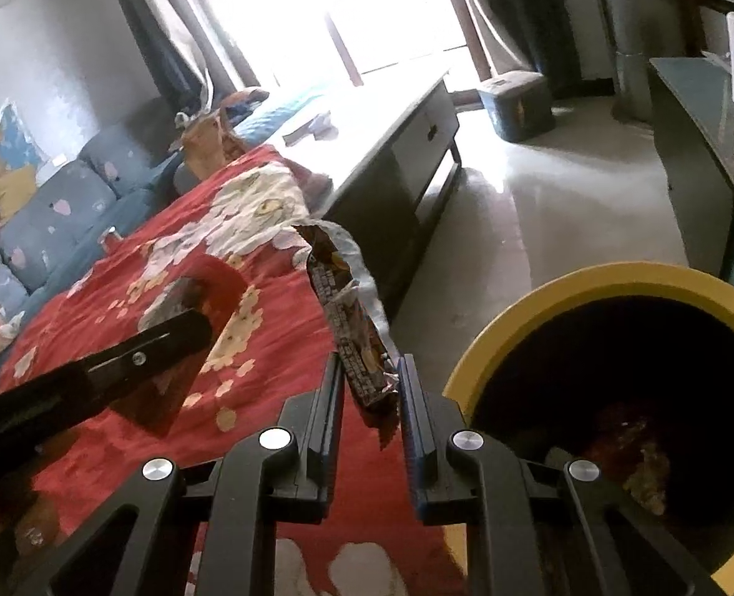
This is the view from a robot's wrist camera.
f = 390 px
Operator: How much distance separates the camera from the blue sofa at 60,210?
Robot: Around 1967 millimeters.
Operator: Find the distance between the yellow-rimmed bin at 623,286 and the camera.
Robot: Around 253 millimeters.
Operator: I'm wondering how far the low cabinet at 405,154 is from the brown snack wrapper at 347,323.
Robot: Around 1021 millimeters.
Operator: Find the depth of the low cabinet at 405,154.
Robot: Around 1044 millimeters.
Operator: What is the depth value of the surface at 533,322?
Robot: Around 275 millimeters.
